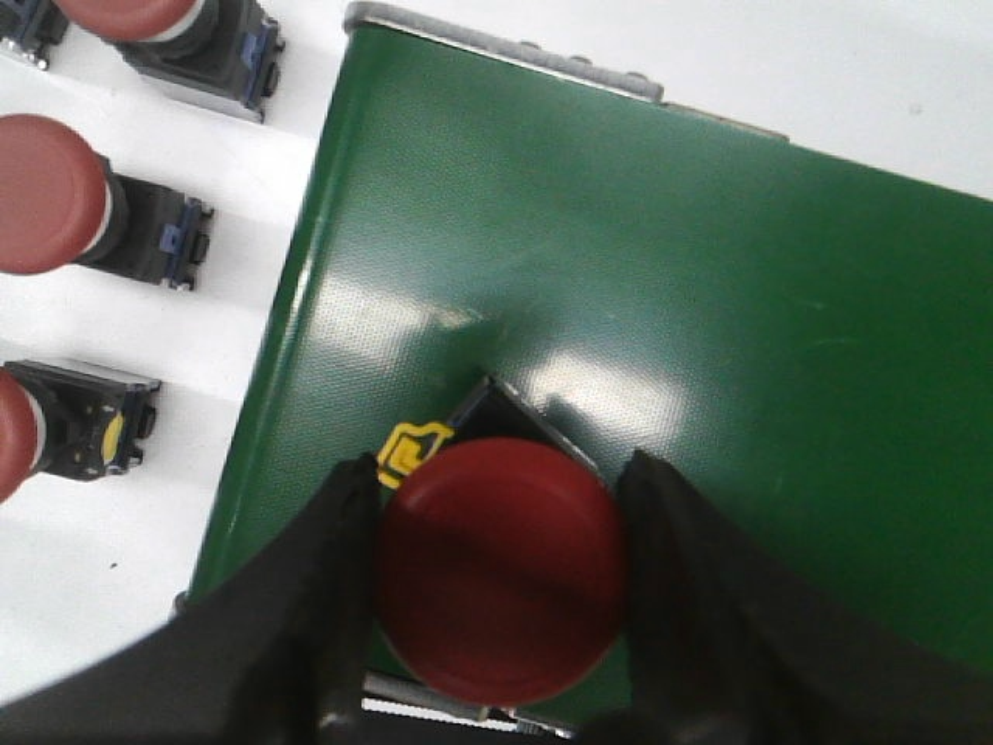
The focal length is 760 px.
Relative to the camera, the dark red button at (501, 567) sits at a depth of 11.4 cm.
The dark red button at (501, 567) measures 3.8 cm across.
